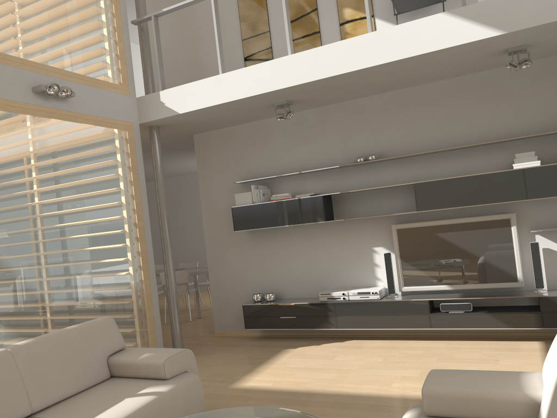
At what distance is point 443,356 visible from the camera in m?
4.49

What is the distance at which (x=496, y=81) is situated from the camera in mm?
4855

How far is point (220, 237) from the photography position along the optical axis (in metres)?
6.36

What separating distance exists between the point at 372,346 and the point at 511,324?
1.37m

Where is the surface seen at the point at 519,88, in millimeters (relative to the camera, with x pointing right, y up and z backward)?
(2380, 1191, -4769)

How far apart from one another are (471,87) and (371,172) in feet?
4.41

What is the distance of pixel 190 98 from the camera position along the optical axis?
5.16 m

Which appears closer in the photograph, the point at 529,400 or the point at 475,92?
the point at 529,400

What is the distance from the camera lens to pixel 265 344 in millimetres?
5681

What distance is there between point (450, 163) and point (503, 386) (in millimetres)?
3247

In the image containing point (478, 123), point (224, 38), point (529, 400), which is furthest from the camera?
point (224, 38)

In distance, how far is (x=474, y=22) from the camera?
3.92 m

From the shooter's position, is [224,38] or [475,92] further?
[224,38]

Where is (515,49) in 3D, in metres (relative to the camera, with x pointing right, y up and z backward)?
(2.06, 1.39, -4.19)

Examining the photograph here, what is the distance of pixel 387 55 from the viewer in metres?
4.23

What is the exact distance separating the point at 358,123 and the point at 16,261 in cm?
370

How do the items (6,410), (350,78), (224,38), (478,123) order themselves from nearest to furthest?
(6,410)
(350,78)
(478,123)
(224,38)

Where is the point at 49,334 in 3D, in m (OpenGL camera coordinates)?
(-1.56, -0.86, -3.29)

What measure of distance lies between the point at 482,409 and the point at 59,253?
3.65 metres

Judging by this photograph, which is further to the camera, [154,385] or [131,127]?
[131,127]

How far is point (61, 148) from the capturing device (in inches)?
177

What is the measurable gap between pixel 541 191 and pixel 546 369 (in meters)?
2.82

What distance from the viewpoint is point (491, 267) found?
4848mm
